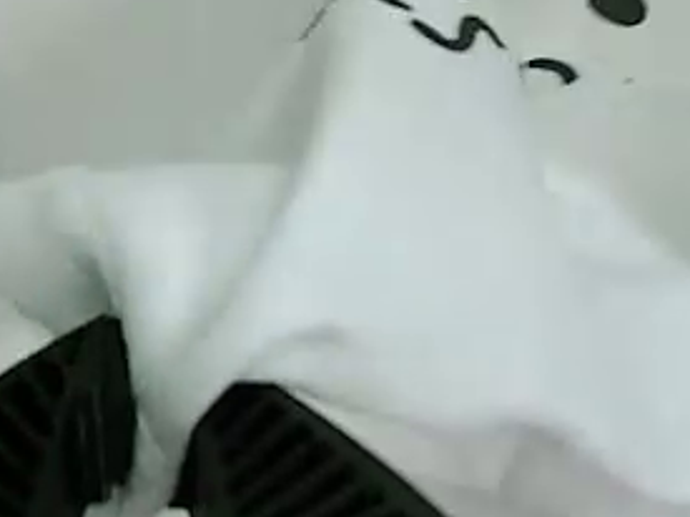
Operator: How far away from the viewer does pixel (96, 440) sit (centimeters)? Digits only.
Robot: 11.7
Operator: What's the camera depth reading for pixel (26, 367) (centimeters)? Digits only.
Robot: 11.8
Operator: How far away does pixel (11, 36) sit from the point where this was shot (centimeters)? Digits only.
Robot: 22.9
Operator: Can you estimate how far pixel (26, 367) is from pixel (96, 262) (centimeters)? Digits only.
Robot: 2.6
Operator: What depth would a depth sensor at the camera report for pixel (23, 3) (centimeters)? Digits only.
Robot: 22.9
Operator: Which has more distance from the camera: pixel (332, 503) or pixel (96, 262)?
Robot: pixel (96, 262)
